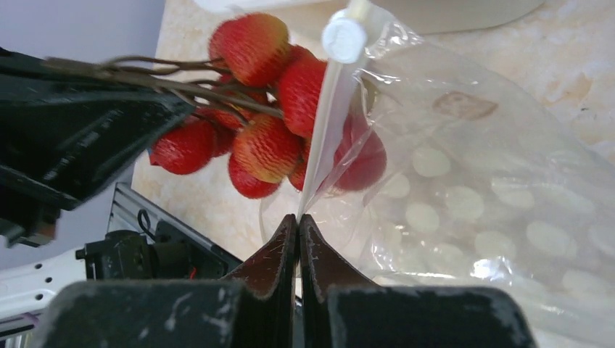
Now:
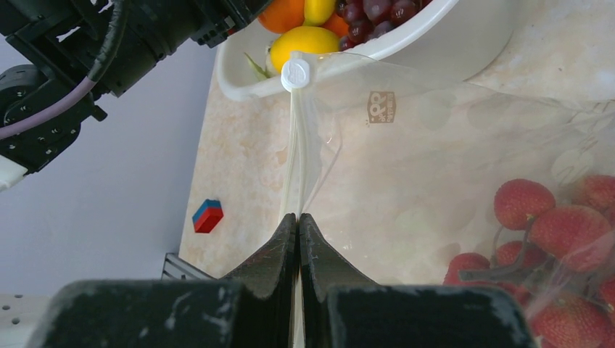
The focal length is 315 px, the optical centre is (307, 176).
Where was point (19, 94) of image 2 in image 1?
moved
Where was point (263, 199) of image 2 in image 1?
hidden
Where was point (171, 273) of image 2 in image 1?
[123, 205]
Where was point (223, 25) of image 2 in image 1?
moved
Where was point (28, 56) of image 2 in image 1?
moved
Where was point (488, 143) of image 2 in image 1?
[513, 107]
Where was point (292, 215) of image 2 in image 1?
on the gripper
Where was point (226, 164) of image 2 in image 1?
hidden
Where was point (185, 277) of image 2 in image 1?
[139, 211]
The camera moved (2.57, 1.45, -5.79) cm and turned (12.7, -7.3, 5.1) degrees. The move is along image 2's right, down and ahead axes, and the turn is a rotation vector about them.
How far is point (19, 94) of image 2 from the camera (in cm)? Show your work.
Match in image 1: it moved, so can't triangulate
Depth by eye ≈ 22.4 cm
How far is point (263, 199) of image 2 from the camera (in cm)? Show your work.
Match in image 1: hidden, so can't triangulate
Depth by eye ≈ 54.2 cm
